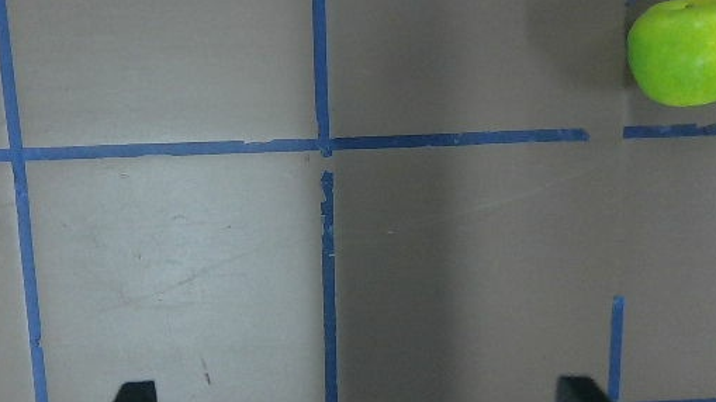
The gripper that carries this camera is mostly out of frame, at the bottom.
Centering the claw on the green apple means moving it 24.6 cm to the right and 10.2 cm up.
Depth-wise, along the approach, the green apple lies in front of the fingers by 29.5 cm.
